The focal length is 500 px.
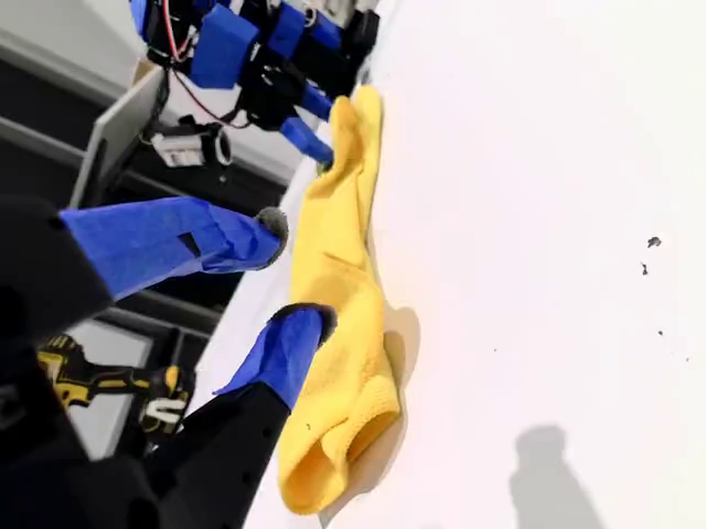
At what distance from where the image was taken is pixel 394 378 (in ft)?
0.86

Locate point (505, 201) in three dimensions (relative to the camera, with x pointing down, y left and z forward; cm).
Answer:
(-2.9, -6.9, 23.1)

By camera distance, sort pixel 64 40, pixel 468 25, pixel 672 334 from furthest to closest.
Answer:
1. pixel 64 40
2. pixel 468 25
3. pixel 672 334

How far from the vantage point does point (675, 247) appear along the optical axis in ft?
0.48

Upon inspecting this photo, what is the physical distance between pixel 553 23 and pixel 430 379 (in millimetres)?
188

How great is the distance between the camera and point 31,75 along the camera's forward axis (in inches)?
59.63

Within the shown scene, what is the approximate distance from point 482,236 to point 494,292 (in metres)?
0.04

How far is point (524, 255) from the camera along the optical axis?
0.21m

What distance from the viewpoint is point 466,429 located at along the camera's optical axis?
19.8 cm

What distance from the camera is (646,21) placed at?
190mm

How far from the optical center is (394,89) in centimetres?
45.8

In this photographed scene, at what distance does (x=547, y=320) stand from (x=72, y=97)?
5.834ft

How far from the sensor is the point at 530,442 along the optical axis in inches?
6.60

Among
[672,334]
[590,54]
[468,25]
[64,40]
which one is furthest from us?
[64,40]

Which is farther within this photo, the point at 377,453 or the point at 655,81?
the point at 377,453

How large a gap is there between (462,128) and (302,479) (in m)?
0.22

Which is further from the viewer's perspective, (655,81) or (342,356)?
(342,356)

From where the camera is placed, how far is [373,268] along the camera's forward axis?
342 millimetres

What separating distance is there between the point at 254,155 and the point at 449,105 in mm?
1421

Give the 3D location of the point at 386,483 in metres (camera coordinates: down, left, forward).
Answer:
(0.102, -0.014, 0.233)

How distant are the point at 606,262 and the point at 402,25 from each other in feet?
1.42

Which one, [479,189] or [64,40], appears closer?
[479,189]

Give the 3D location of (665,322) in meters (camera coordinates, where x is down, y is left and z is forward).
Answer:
(0.016, -0.087, 0.141)
